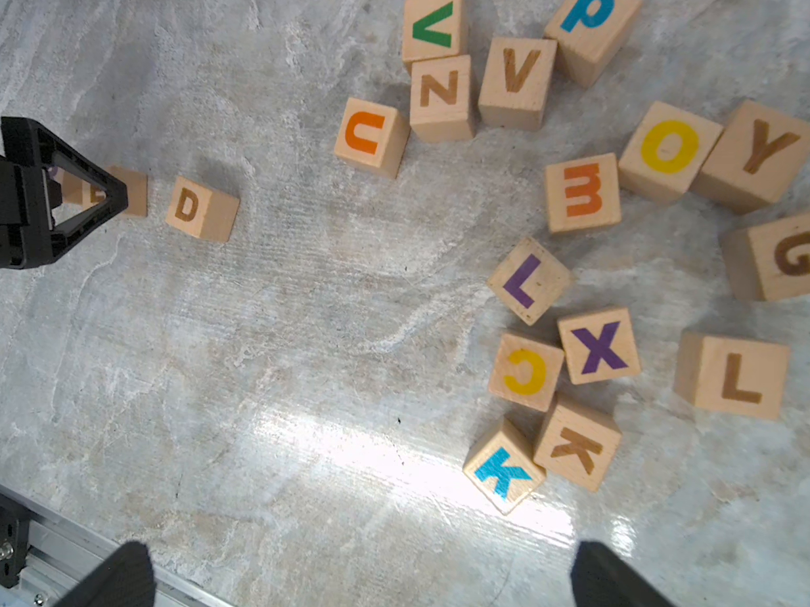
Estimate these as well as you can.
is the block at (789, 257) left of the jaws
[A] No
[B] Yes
A
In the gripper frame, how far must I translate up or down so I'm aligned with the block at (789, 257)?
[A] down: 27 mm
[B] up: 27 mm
B
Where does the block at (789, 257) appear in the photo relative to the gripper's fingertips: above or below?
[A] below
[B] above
B
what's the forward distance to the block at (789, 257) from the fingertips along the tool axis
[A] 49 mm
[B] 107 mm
B
